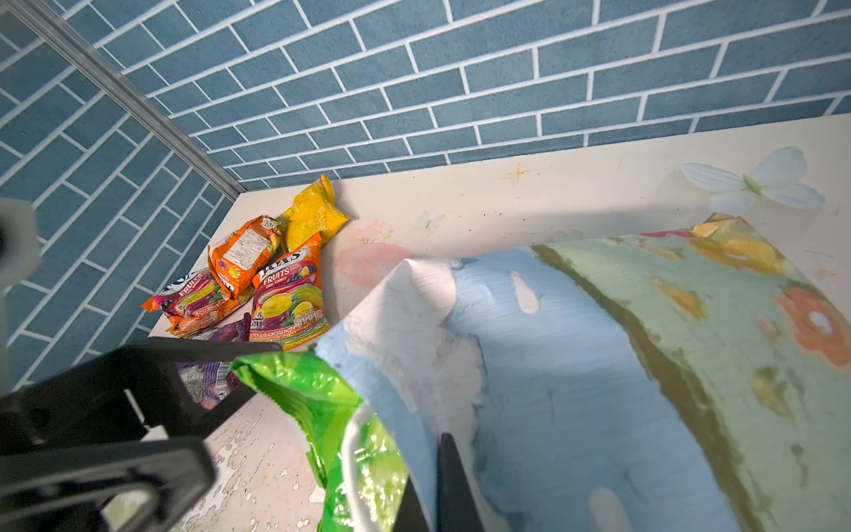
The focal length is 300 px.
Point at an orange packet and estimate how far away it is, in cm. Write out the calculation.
Pixel: (243, 252)
Endpoints: (214, 277), (281, 236)
Apparent size = √((281 − 214)² + (277 − 236)²) = 79 px
Actual size ≈ 12.1 cm
Depth = focal length × actual size ÷ apparent size = 300 × 12.1 ÷ 79 = 45.9 cm
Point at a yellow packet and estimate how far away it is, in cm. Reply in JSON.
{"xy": [311, 217], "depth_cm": 50.2}
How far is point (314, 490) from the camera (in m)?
0.316
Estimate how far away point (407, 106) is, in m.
0.459
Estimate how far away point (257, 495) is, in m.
0.336
